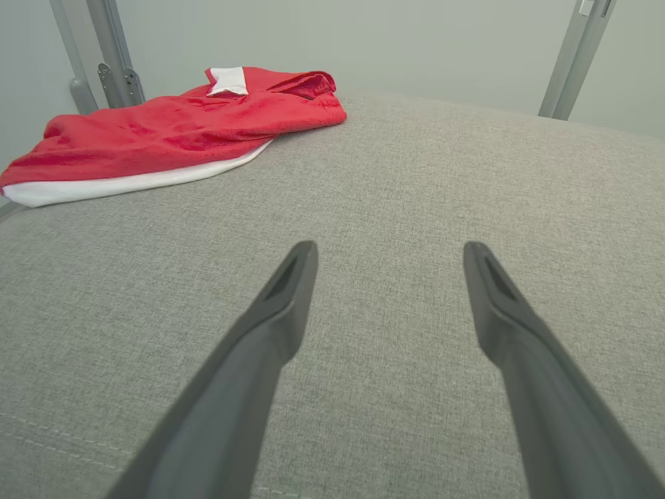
What depth does the camera see the surface at column 97, row 161 at?
=> 29.9 centimeters.
what depth is the surface at column 510, row 354 at
=> 7.2 centimeters.
How far into the scene is the surface at column 365, row 356, counting from the camera?
=> 19.3 centimeters.
Give me the range from the camera to the surface at column 444, row 332.
=> 19.8 centimeters.
I'd like the distance from the camera to the surface at column 507, row 133.
=> 37.0 centimeters.
Please report the distance between the lens and the surface at column 631, row 281.
=> 21.1 centimeters.
What's the camera's distance to the surface at column 441, row 156?
=> 32.3 centimeters.
